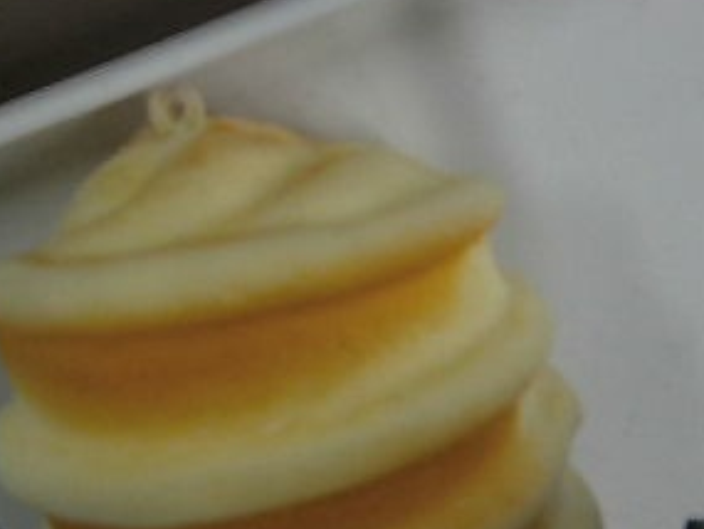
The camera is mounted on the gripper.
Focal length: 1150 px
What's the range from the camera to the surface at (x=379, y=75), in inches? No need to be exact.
5 inches
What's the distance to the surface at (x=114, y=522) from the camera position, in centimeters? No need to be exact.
12 centimeters
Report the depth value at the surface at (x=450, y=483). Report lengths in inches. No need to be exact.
5 inches
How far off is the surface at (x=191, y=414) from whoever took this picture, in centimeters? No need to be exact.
11 centimeters
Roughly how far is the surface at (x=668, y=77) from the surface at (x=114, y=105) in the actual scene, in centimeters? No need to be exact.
7 centimeters
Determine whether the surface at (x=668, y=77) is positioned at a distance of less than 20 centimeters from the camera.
yes
